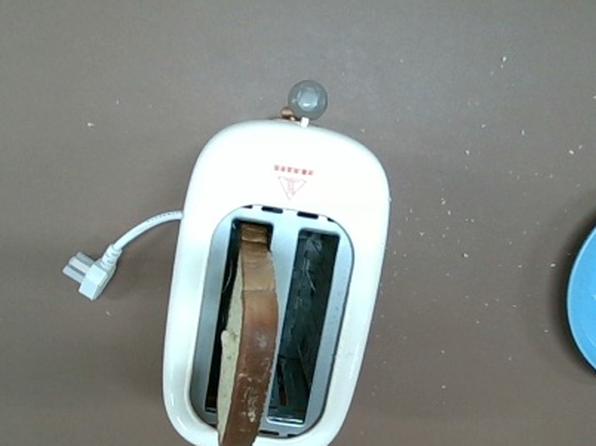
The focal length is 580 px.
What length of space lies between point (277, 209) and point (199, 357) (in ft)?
0.347

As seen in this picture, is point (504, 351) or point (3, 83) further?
point (504, 351)

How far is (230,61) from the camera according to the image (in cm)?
49.3

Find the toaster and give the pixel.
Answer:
(277, 300)

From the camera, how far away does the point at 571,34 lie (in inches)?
20.24

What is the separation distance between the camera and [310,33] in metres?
0.496

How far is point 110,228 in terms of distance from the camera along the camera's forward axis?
0.501 meters

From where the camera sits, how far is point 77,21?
1.571 ft

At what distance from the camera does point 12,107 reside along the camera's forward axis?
1.582 ft

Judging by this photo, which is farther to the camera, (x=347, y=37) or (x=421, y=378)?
(x=421, y=378)

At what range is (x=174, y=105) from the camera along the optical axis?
1.618ft

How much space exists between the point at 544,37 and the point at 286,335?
347 millimetres

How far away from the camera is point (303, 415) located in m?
0.370

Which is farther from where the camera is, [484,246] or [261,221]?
[484,246]

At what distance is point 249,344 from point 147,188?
0.258m

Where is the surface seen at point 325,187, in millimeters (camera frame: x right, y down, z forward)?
(16, -20, 349)

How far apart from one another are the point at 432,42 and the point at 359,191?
21.6cm

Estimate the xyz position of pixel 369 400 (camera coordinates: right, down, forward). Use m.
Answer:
(0.069, 0.171, 0.541)
